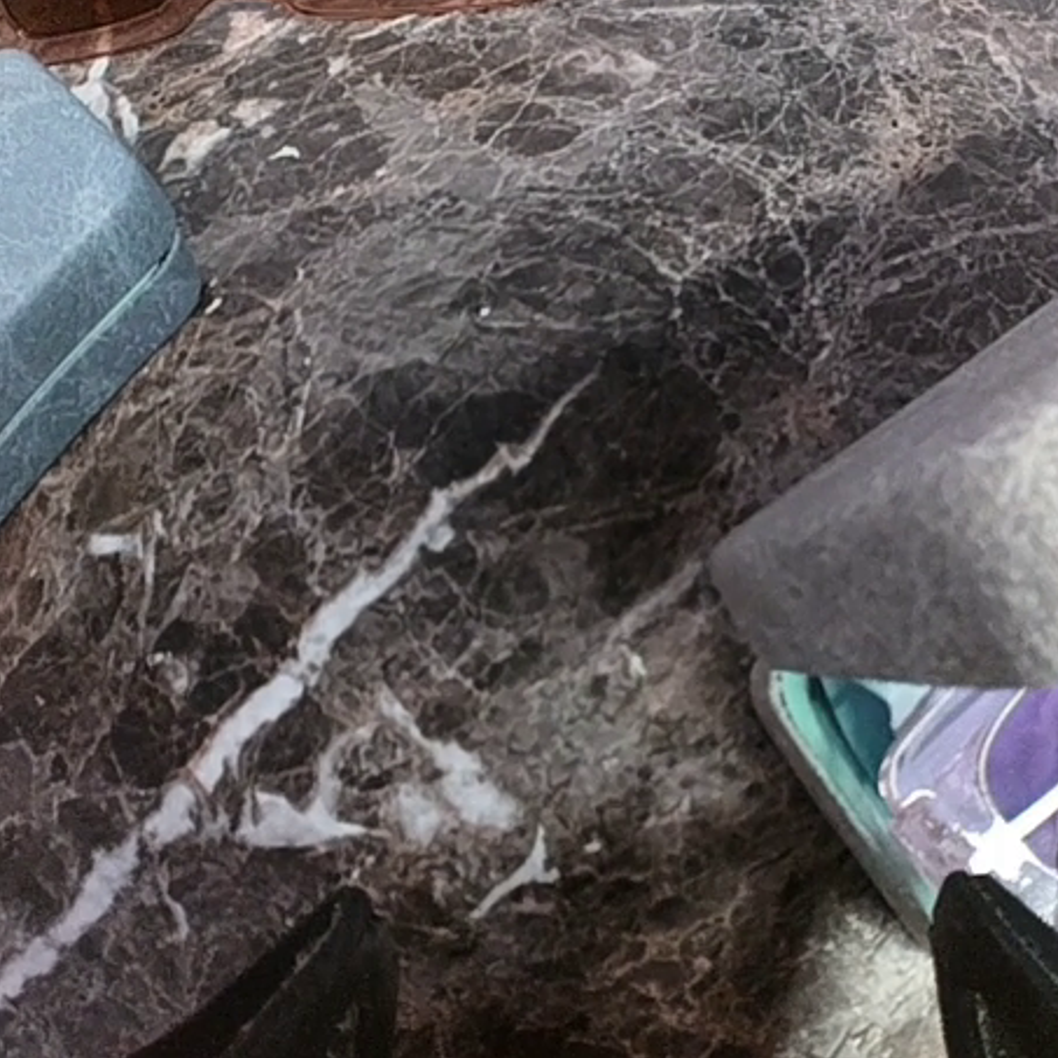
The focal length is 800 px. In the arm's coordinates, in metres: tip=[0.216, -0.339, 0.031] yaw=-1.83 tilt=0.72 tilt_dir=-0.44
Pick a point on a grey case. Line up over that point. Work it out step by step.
Grey case: at (57, 269)
Going straight down, the gripper lands at: (647, 901)
Gap right in the picture ≈ -0.090 m
Gap up in the picture ≈ 0.086 m
Picture right, in the arm's axes = (cos(yaw), sin(yaw)) = (cos(-1.83), sin(-1.83)) = (-0.256, -0.967)
Picture up, in the arm's axes = (-sin(yaw), cos(yaw)) = (0.967, -0.256)
Move = gap right × picture right + gap up × picture up = -0.090 × (-0.256, -0.967) + 0.086 × (0.967, -0.256) = (0.106, 0.065) m
New position = tip + move = (0.216, -0.339) + (0.106, 0.065) = (0.322, -0.274) m
Length of the move = √(0.106² + 0.065²) = 0.124 m
Lined up to begin with (within 0.02 m)? 0.124 ≥ 0.02, so no
